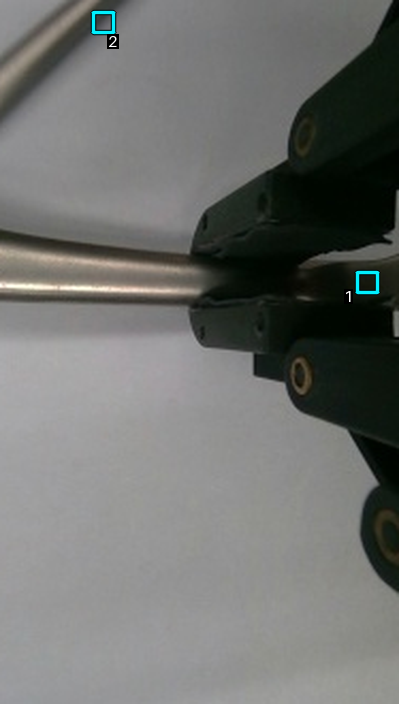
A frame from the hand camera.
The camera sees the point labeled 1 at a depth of 90 mm.
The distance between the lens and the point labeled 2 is 109 mm.
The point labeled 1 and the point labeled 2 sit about 90 mm from each other.
